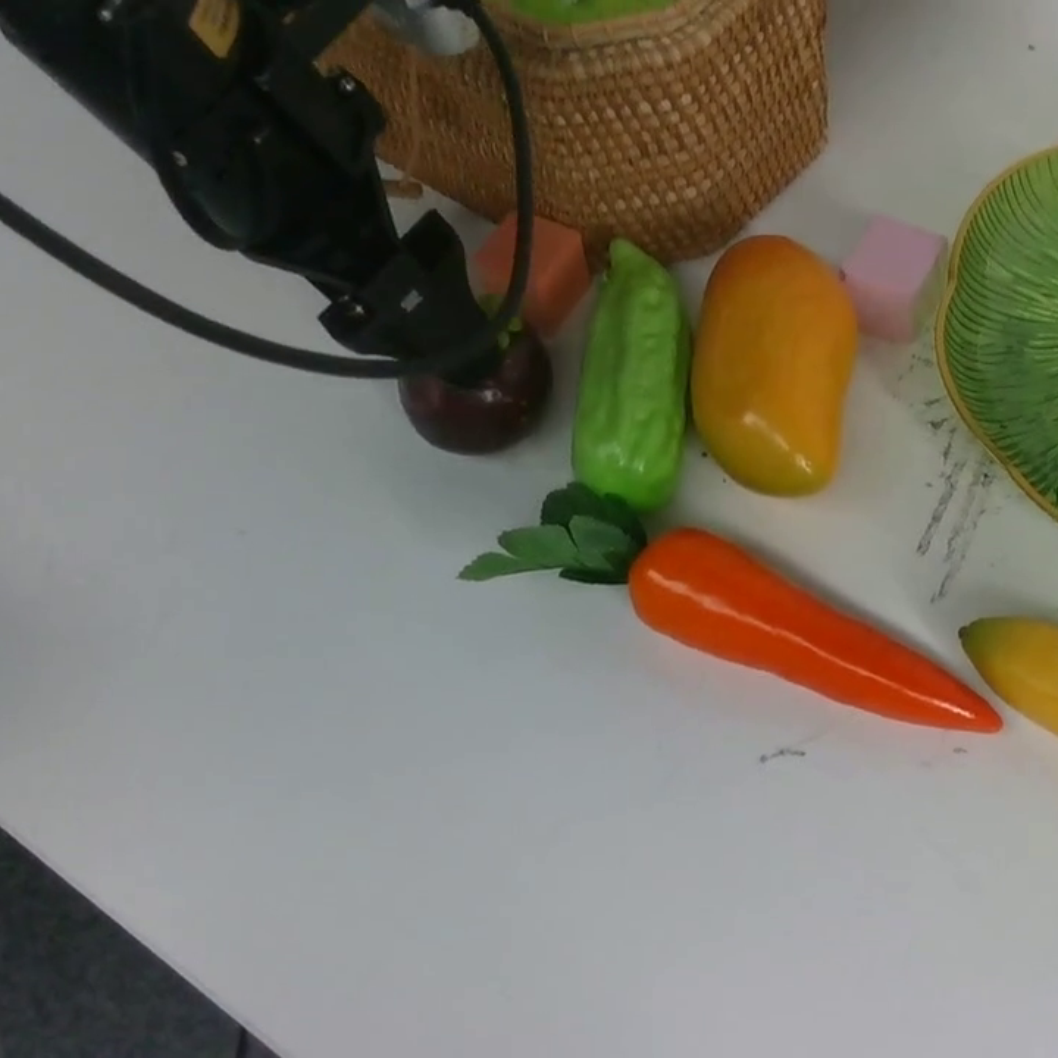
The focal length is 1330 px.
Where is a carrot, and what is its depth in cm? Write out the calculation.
Pixel: (710, 597)
Edges: (517, 530), (949, 673)
Size in pixels = sqrt((949 - 517)^2 + (673 - 530)^2) = 455 px
Physical size ≈ 16.7 cm
Depth = focal length * physical size / size in pixels = 1330 * 16.7 / 455 = 48.8 cm
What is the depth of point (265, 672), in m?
0.539
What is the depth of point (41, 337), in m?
0.655
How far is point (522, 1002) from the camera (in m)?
0.457
